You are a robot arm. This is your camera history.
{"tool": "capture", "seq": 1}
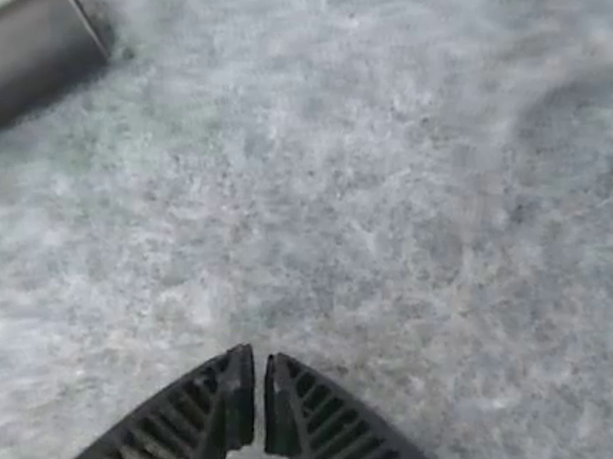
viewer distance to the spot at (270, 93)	13.2 cm.
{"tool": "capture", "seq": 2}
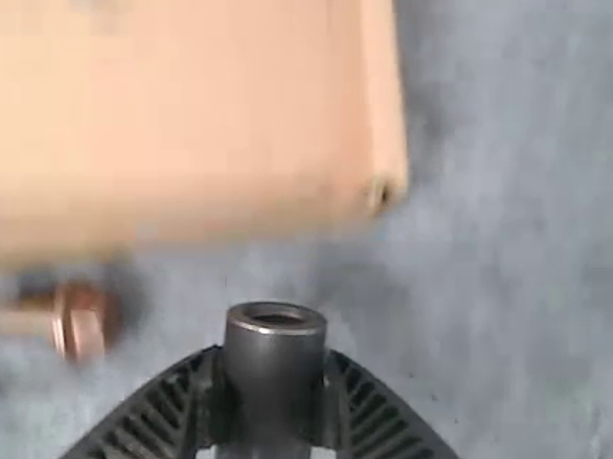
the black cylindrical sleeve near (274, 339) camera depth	11.0 cm.
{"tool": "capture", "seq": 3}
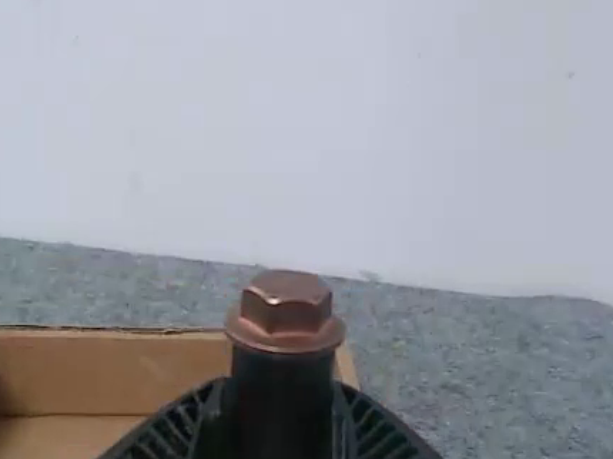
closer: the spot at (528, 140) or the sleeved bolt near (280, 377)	The sleeved bolt near (280, 377).
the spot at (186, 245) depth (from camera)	41.6 cm.
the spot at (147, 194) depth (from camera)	40.5 cm.
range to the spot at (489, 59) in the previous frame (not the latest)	16.8 cm.
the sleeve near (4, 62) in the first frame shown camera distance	12.0 cm.
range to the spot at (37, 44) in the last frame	37.7 cm.
